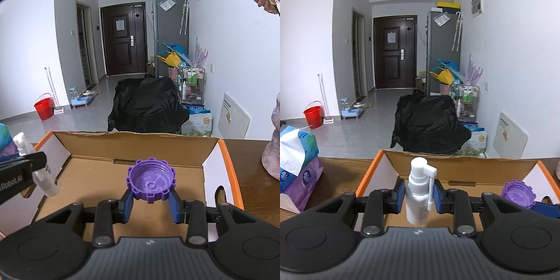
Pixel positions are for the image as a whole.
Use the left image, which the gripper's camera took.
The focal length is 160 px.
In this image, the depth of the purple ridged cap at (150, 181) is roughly 6.4 inches.
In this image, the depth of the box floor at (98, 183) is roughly 11.0 inches.
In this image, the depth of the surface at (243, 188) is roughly 9.4 inches.
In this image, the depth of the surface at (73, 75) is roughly 103.7 inches.
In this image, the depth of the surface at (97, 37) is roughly 137.0 inches.
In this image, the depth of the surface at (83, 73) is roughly 120.2 inches.
